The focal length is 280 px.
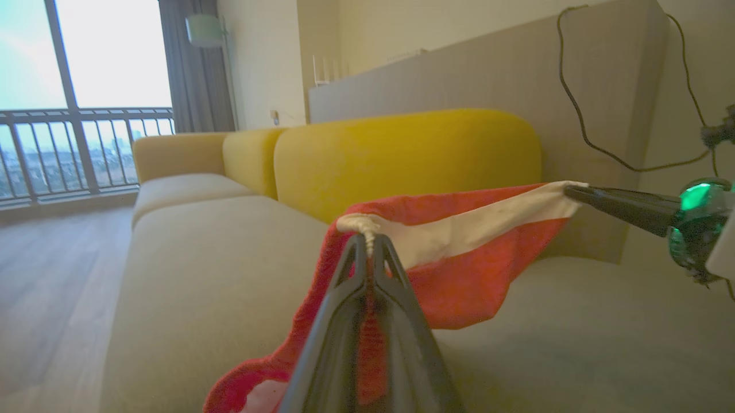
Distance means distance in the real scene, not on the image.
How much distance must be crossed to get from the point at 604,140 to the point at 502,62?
1.040 ft

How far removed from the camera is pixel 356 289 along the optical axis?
0.078m

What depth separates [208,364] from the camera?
36.2 centimetres

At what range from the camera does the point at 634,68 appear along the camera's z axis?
53.2cm

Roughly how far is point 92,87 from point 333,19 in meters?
2.731

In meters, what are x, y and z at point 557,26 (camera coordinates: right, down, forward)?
(0.426, -0.434, 0.609)

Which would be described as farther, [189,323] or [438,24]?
[438,24]

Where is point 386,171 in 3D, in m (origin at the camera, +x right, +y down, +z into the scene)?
(0.047, -0.122, 0.722)

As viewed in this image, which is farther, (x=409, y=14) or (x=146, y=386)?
(x=409, y=14)

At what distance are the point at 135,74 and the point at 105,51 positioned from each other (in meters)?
0.303

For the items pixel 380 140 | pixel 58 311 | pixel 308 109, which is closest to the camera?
pixel 380 140

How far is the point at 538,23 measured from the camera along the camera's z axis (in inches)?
24.97

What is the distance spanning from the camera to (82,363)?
0.811 metres

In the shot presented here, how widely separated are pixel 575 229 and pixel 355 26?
156.2 cm

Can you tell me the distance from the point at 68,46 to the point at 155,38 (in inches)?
30.22

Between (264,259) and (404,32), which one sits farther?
(404,32)

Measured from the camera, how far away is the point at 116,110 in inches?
109.54

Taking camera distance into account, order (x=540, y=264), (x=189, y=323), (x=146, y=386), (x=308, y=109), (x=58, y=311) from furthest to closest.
(x=308, y=109) → (x=58, y=311) → (x=540, y=264) → (x=189, y=323) → (x=146, y=386)

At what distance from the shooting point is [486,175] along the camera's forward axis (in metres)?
0.556

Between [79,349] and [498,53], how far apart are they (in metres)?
1.568

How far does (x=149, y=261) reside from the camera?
0.657 m

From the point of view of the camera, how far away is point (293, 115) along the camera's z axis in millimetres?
1839

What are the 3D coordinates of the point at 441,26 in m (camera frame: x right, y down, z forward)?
(0.308, -0.804, 1.149)
